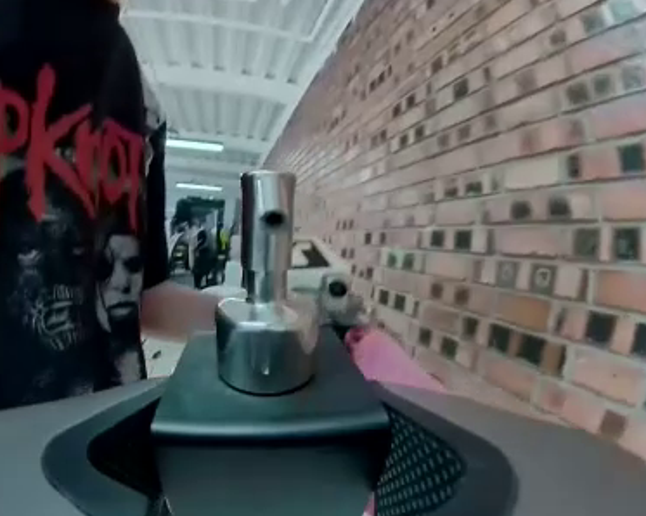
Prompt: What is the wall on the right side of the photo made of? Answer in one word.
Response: Brick

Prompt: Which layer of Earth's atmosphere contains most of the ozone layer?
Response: The stratosphere

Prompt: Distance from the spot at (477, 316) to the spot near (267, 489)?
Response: 22.1 inches.

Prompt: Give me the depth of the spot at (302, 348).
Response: 3.4 inches.

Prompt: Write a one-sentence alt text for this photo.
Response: A shiny metal fitting on a dark base stands in front of a patterned brick wall, with a person in a black graphic T-shirt on the left.

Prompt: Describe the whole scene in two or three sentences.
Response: A shiny metal fitting rises from a dark base in the foreground, with a pink object behind it to the right. A person in a black T-shirt with red lettering and printed faces stands on the left, and a wall with small dark square openings runs along the right. Farther back, blurry figures can be seen beneath a pale ceiling with lit lamps.

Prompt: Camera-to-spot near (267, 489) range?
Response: 2.8 inches.

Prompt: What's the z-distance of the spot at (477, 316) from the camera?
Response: 20.3 inches.

